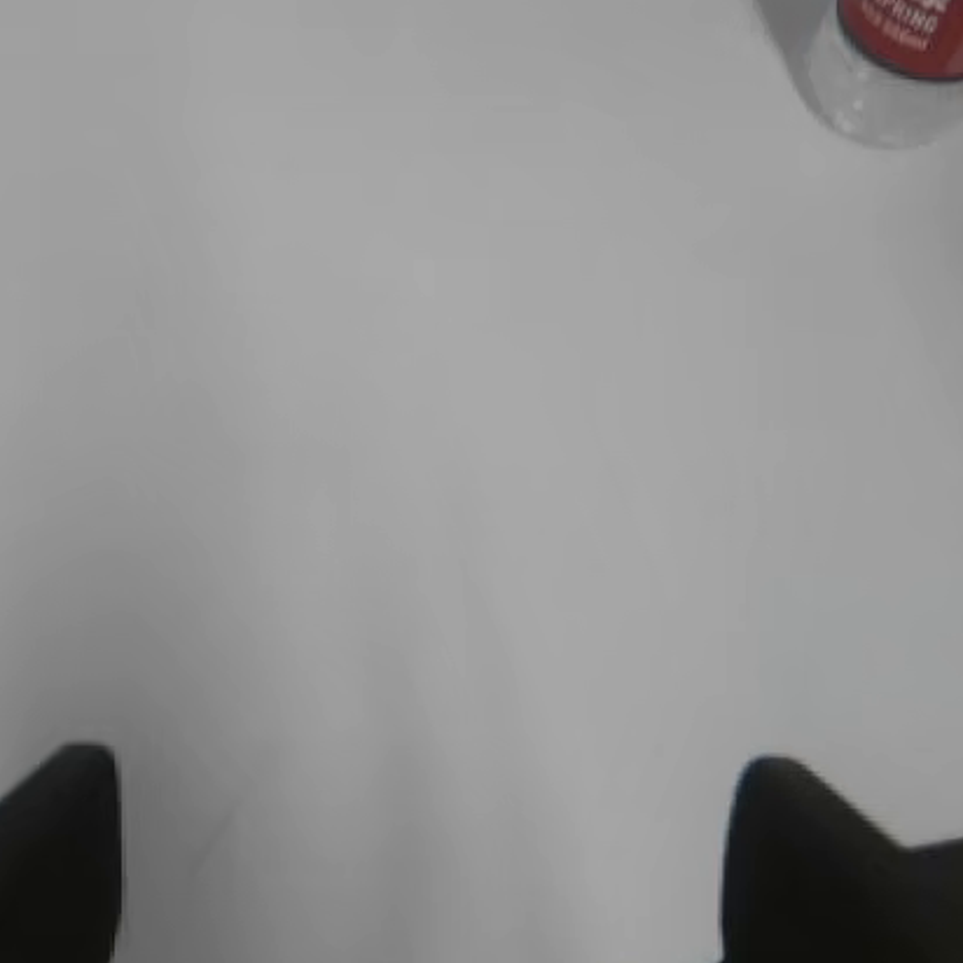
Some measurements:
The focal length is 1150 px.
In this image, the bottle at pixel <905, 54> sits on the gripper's right.
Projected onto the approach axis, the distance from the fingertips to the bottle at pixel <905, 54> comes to 30.2 centimeters.
